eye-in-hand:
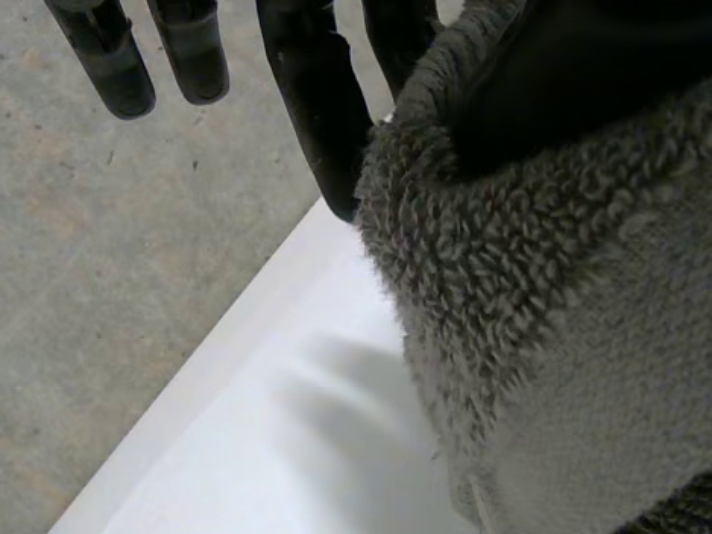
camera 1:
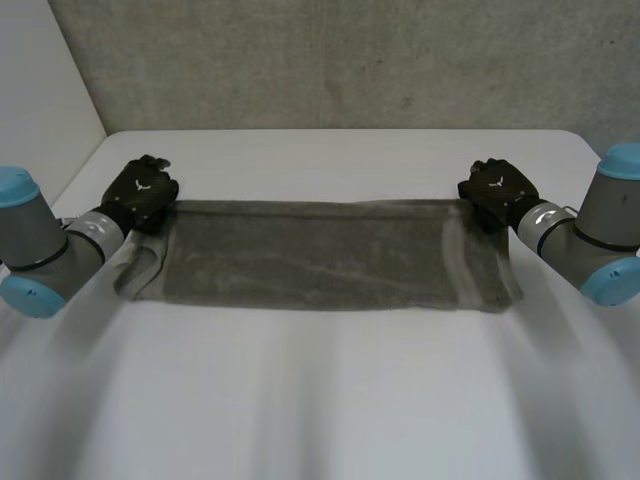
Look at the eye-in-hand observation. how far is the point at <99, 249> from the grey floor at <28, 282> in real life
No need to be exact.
6 centimeters
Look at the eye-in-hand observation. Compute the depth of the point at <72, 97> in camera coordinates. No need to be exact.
47 centimeters
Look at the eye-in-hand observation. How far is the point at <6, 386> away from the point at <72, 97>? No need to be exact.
23 centimeters
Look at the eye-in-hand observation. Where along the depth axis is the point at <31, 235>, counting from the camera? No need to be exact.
46 centimeters
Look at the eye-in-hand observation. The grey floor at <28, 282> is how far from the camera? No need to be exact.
46 centimeters
